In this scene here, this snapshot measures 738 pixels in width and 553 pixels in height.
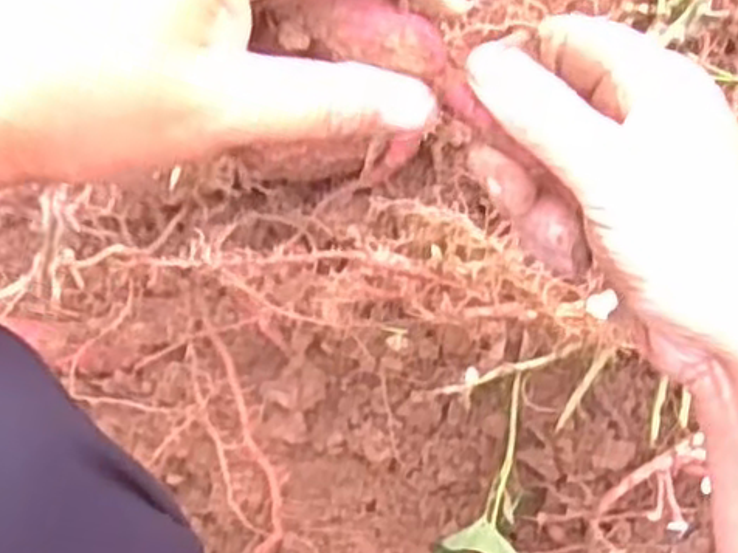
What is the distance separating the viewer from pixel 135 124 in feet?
0.89

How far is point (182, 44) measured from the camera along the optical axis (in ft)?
0.89

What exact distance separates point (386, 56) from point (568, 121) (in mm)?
54

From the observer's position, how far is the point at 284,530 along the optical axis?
2.074 ft

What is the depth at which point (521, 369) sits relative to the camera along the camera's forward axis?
0.66 m

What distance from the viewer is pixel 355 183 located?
0.66m

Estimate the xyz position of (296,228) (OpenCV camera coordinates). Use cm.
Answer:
(-4.1, -3.0, 69.4)

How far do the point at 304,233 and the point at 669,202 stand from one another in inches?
16.79

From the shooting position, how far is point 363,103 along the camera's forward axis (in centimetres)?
28.9

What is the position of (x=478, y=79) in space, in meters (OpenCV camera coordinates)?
(0.033, -0.055, 0.289)

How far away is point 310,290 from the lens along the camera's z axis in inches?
26.96

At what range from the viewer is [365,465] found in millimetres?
675

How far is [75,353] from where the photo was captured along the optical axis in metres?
0.67

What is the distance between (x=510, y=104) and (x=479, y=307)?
23.3 cm

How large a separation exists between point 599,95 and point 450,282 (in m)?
0.24

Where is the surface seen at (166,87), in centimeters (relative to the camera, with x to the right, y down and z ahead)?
(-4.7, -4.6, 27.0)
